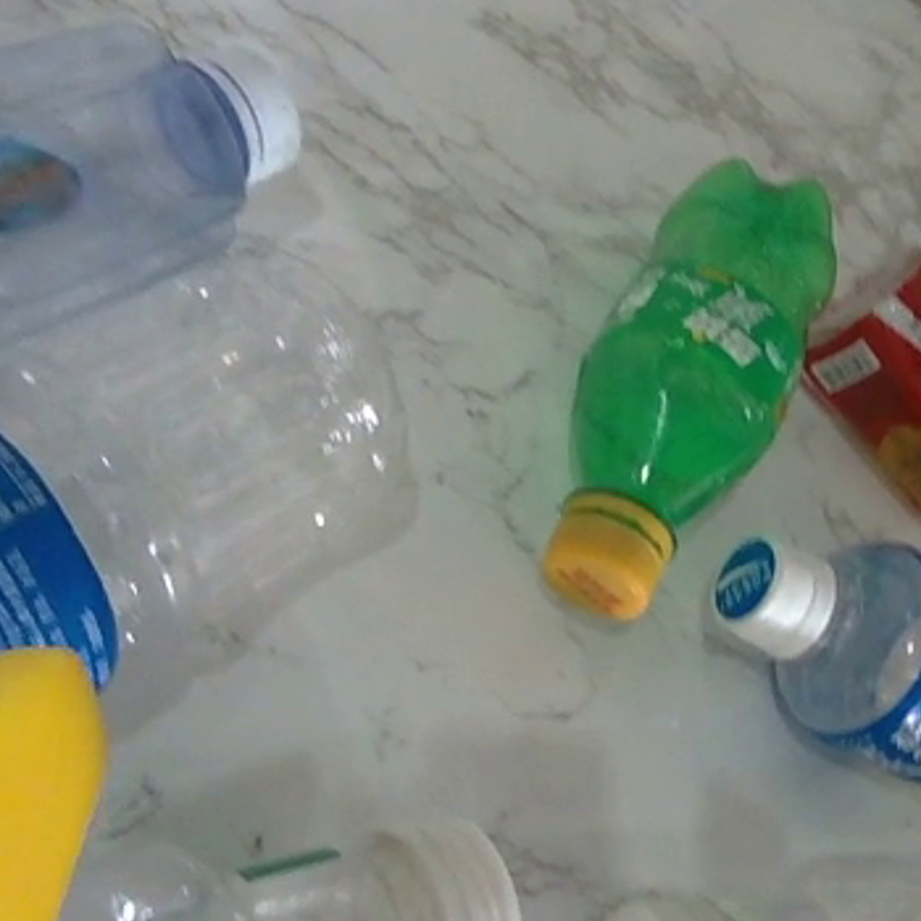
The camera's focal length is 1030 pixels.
1. If a plate must go to the right of both the blue-labelled bottle seen at 903,667 and the green bottle seen at 693,367 in the image, which one must it go beside, the green bottle seen at 693,367 or the blue-labelled bottle seen at 903,667?
[A] the blue-labelled bottle [B] the green bottle
[A]
2. Would someone who claims the green bottle seen at 693,367 lies right of the image centre be mistaken?
[A] yes [B] no
[B]
3. Tapping the blue-labelled bottle seen at 903,667 on its left edge sends it which way, away from the centre or toward the centre of the image?
[A] toward the centre [B] away from the centre
[B]
